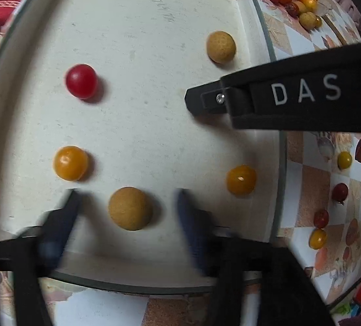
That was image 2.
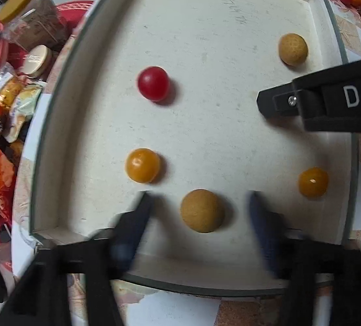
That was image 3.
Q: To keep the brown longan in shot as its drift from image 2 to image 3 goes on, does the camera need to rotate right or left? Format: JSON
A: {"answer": "right"}
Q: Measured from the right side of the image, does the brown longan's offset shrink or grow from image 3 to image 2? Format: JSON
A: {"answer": "grow"}
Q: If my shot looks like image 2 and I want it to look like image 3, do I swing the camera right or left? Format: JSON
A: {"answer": "left"}
